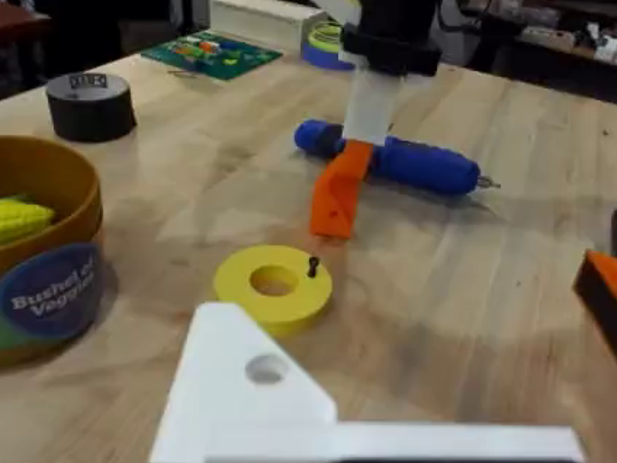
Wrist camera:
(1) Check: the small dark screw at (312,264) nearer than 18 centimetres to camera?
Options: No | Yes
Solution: No
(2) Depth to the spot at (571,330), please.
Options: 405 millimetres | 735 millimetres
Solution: 405 millimetres
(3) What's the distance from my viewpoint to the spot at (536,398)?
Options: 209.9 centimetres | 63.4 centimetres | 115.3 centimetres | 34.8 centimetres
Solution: 34.8 centimetres
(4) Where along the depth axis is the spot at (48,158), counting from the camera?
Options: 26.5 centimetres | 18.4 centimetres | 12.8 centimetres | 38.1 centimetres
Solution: 38.1 centimetres
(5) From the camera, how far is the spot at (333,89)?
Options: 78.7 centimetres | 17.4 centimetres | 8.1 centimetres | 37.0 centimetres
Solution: 78.7 centimetres
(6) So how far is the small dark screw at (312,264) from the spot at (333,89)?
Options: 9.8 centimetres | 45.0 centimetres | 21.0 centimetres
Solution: 45.0 centimetres
